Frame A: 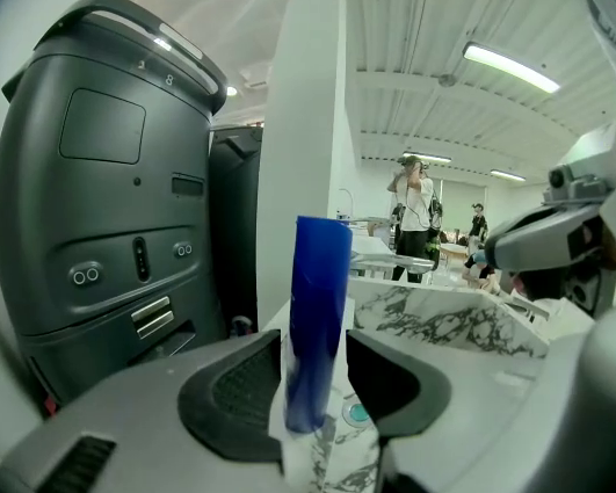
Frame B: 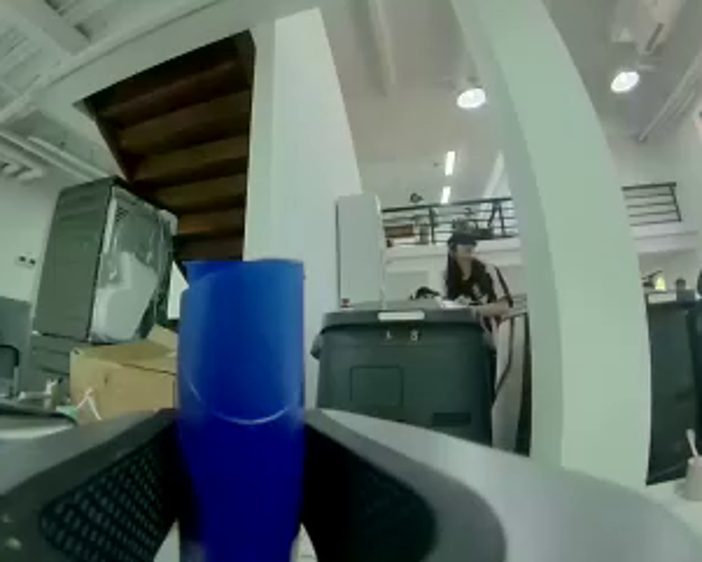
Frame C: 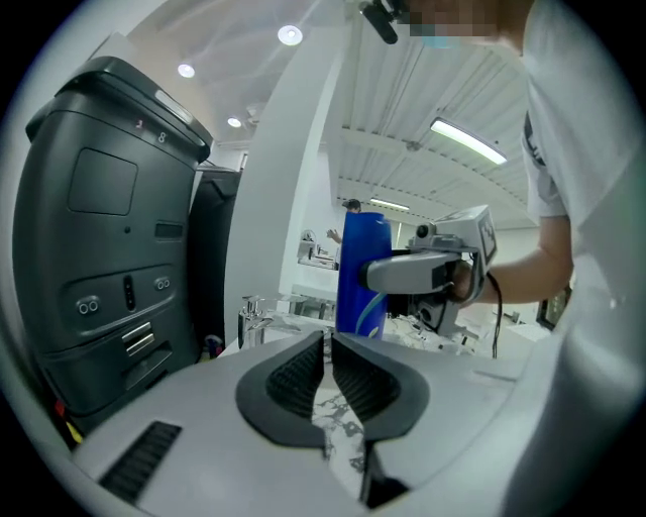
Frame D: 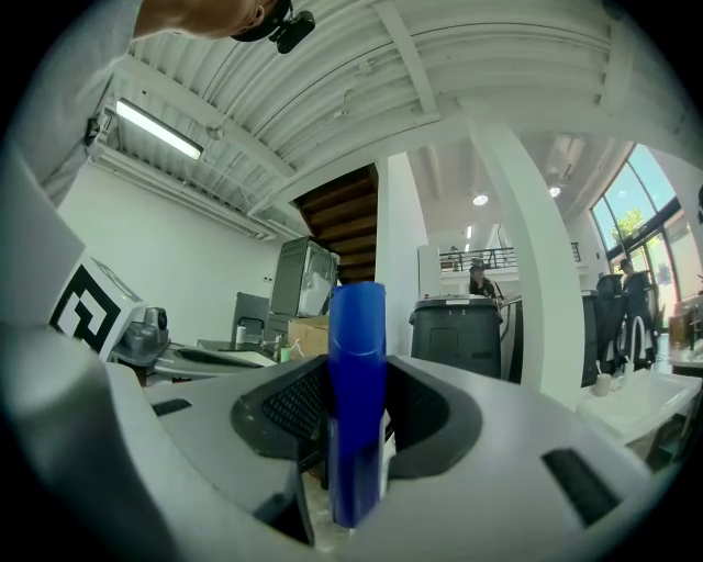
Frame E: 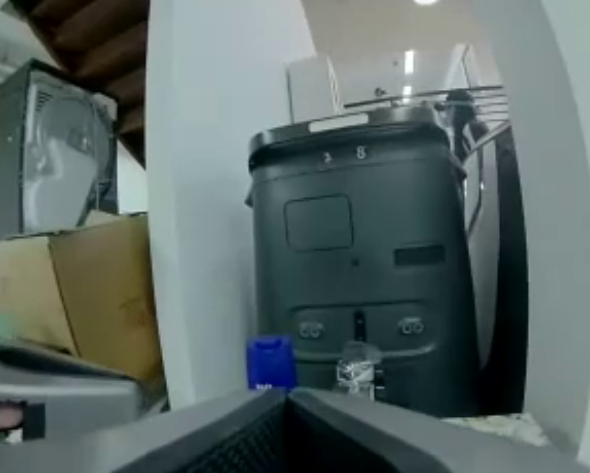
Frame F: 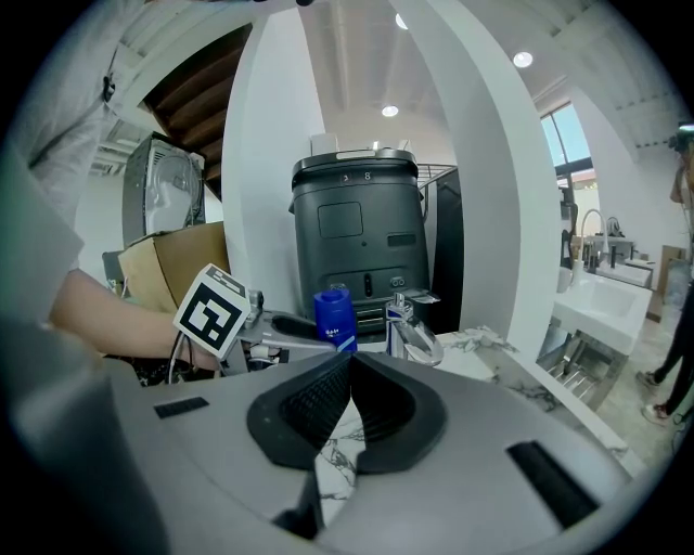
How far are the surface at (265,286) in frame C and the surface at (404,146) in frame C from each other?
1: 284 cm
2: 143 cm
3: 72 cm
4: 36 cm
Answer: 1: 284 cm
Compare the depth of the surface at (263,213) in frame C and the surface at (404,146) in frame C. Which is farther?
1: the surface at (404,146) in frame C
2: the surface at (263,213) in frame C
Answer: 1: the surface at (404,146) in frame C
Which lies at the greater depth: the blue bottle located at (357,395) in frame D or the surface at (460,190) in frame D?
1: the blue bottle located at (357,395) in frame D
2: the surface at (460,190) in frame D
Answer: 2: the surface at (460,190) in frame D
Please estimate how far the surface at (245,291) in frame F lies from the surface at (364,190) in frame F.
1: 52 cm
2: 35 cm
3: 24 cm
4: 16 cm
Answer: 1: 52 cm
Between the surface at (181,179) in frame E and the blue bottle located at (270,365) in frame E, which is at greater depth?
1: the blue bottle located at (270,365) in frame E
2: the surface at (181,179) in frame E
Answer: 2: the surface at (181,179) in frame E
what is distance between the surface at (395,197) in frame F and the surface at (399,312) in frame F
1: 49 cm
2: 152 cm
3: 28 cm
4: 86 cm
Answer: 1: 49 cm
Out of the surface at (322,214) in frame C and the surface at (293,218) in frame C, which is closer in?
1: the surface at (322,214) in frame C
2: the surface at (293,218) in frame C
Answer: 2: the surface at (293,218) in frame C
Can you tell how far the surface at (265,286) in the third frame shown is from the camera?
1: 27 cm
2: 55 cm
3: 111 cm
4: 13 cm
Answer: 2: 55 cm
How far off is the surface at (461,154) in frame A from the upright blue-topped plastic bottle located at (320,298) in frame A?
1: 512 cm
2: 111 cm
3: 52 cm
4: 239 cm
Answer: 1: 512 cm
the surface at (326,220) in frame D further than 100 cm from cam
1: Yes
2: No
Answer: 1: Yes
